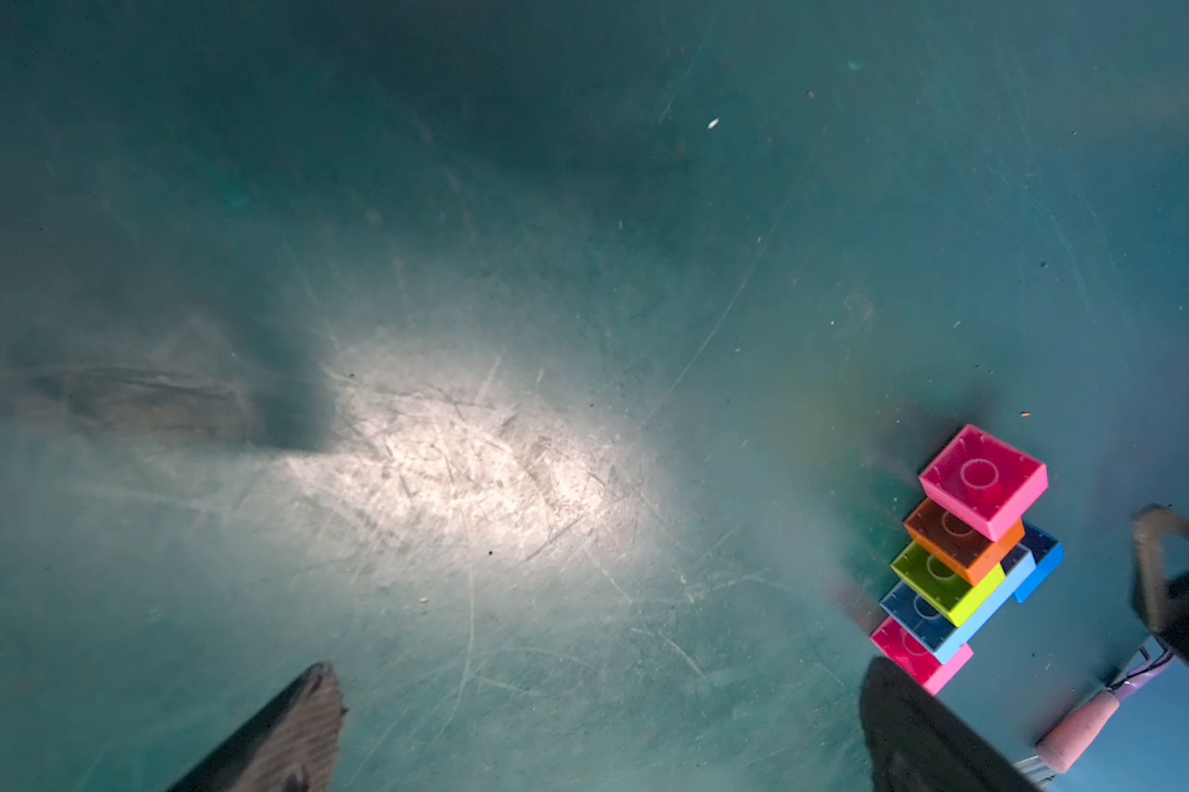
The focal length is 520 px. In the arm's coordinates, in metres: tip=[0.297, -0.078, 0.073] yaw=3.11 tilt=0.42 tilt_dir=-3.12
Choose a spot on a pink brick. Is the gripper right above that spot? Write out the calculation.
Pink brick: at (983, 479)
Where the gripper would land: (517, 464)
Gap right in the picture ≈ 0.187 m
Gap up in the picture ≈ -0.048 m
Picture right, in the arm's axes = (cos(yaw), sin(yaw)) = (cos(3.11), sin(3.11)) = (-1.000, 0.032)
Picture up, in the arm's axes = (-sin(yaw), cos(yaw)) = (-0.032, -1.000)
Move = gap right · picture right + gap up · picture up = 0.187 · (-1.000, 0.032) + (-0.048) · (-0.032, -1.000) = (-0.185, 0.054) m
Target = tip + move = (0.297, -0.078) + (-0.185, 0.054) = (0.112, -0.024) m
Distance to move = √((-0.185)² + 0.054²) = 0.193 m
Lined up (within 0.02 m)? 0.193 ≥ 0.02, so no
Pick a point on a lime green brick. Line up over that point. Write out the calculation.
Lime green brick: at (927, 575)
Where the gripper would land: (517, 464)
Gap right in the picture ≈ 0.185 m
Gap up in the picture ≈ -0.105 m
Picture right, in the arm's axes = (cos(yaw), sin(yaw)) = (cos(3.11), sin(3.11)) = (-1.000, 0.032)
Picture up, in the arm's axes = (-sin(yaw), cos(yaw)) = (-0.032, -1.000)
Move = gap right · picture right + gap up · picture up = 0.185 · (-1.000, 0.032) + (-0.105) · (-0.032, -1.000) = (-0.182, 0.111) m
Target = tip + move = (0.297, -0.078) + (-0.182, 0.111) = (0.115, 0.033) m
Distance to move = √((-0.182)² + 0.111²) = 0.213 m
Lined up to begin with (within 0.02 m)? 0.213 ≥ 0.02, so no
